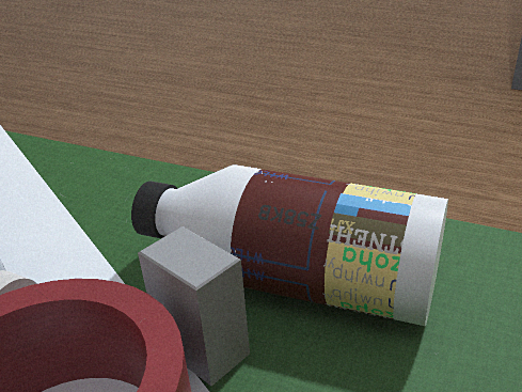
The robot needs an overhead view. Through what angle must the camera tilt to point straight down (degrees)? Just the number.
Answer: 57
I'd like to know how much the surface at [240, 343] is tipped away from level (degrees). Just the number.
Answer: 90
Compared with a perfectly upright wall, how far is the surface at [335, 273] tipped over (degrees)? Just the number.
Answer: 13
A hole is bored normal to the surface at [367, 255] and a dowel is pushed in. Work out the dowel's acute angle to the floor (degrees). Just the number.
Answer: 33
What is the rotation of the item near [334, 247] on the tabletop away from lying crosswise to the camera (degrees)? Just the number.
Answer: 22
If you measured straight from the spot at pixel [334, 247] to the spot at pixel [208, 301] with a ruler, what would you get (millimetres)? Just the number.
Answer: 63
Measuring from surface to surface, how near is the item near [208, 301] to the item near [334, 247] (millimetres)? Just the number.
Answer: 12
